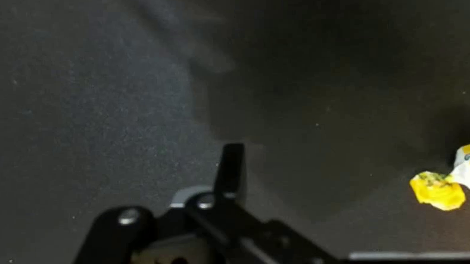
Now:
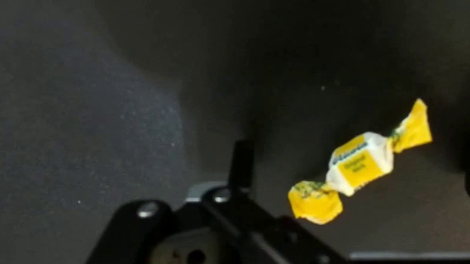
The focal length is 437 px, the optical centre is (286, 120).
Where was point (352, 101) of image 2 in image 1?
out of view
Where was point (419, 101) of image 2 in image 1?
out of view
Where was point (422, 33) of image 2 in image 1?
out of view
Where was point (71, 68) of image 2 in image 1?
[245, 47]
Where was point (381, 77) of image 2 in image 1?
out of view
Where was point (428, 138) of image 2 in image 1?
out of view
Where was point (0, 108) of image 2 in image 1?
[170, 73]
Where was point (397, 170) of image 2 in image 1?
out of view
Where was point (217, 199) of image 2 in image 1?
on the gripper
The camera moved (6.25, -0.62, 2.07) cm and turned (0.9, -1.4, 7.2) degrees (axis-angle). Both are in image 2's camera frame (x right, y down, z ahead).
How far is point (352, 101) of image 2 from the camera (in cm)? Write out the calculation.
Same point in image 1: out of view, so can't triangulate
Depth ≈ 16.0 cm
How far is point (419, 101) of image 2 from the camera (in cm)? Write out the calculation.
Same point in image 1: out of view, so can't triangulate
Depth ≈ 15.3 cm
